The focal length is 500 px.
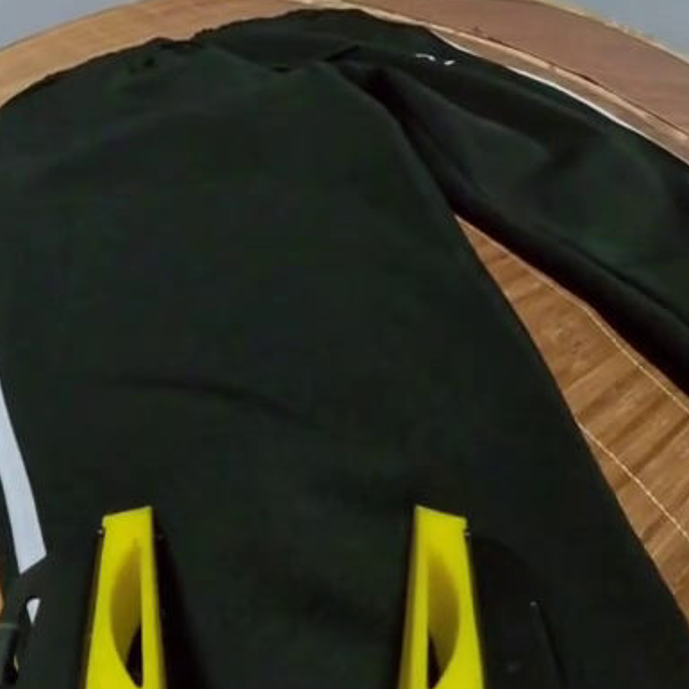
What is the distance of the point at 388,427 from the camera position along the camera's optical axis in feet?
0.703

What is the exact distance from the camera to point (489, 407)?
228 millimetres

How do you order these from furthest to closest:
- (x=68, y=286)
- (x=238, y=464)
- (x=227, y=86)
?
(x=227, y=86) → (x=68, y=286) → (x=238, y=464)

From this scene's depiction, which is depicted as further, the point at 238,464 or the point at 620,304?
the point at 620,304

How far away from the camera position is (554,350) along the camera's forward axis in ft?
0.915

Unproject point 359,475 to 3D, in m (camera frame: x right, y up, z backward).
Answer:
(0.006, -0.051, -0.195)

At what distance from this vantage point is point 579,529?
18.9 cm

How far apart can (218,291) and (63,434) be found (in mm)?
108

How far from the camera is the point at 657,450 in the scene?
23.7 centimetres

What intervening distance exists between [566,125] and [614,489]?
356mm

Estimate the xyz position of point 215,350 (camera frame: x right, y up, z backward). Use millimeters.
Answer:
(-61, -1, -239)

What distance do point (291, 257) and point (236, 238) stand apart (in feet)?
0.123

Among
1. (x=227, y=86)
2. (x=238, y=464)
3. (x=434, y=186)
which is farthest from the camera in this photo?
(x=227, y=86)

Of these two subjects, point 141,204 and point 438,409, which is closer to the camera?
point 438,409

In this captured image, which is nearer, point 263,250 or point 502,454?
point 502,454

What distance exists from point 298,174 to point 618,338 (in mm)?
226

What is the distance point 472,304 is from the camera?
0.276 m

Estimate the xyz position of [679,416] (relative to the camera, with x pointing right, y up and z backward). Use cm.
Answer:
(19.0, -2.6, -25.5)

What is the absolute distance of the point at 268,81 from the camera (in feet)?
1.485

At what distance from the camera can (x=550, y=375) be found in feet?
0.827

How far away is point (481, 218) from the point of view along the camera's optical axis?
356mm

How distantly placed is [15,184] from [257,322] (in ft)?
0.932

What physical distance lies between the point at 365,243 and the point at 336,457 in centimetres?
14.4
